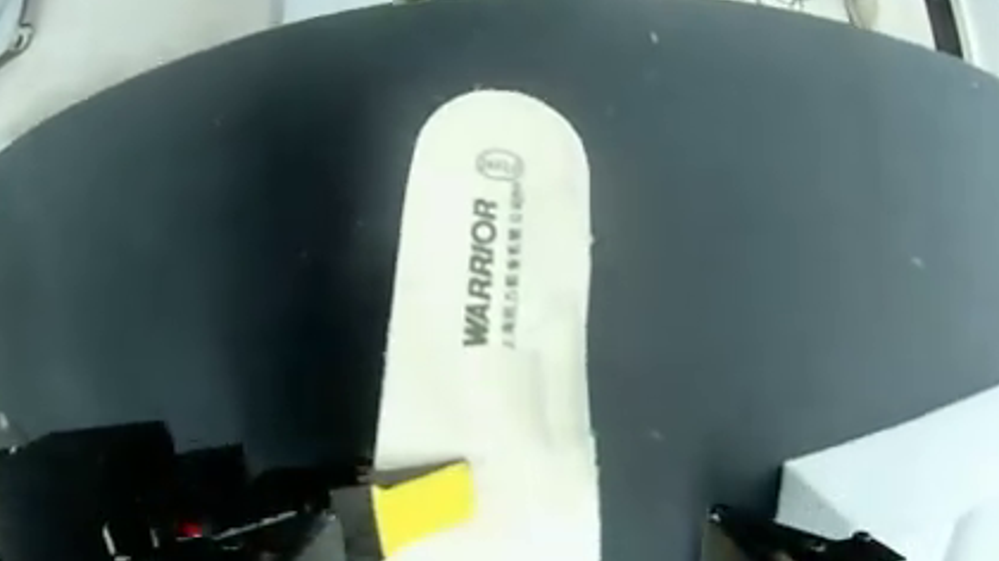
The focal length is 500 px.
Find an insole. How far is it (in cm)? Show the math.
Position in the image: (486, 353)
Edge pixels: (382, 403), (589, 397)
Size in the image = sqrt((589 - 382)^2 + (403 - 397)^2) = 207 px
Physical size: about 7.1 cm
Depth = focal length * physical size / size in the image = 500 * 7.1 / 207 = 17.1 cm
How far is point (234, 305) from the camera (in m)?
0.306
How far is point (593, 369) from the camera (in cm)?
34.1
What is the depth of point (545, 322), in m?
0.173
